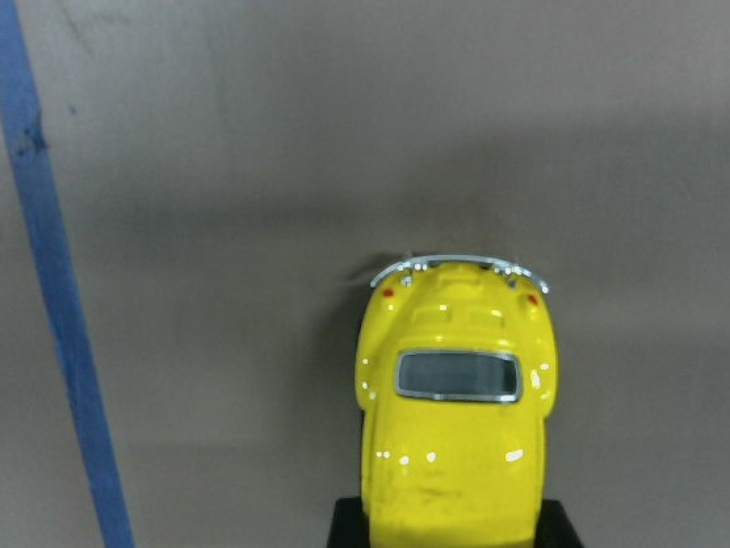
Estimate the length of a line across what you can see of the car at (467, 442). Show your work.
True size ≈ 4.0 cm
Opposite edges: (363, 442), (544, 442)
Apparent size = 544 − 363 = 181 px
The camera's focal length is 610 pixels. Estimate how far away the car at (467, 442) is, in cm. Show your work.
Distance from the camera = focal length × true size ÷ apparent size = 610 × 4.0 ÷ 181 = 13.5 cm
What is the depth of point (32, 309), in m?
0.167
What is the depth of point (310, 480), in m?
0.180
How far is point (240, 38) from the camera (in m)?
0.138
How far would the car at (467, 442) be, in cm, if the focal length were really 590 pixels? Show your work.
Distance from the camera = focal length × true size ÷ apparent size = 590 × 4.0 ÷ 181 = 13.0 cm
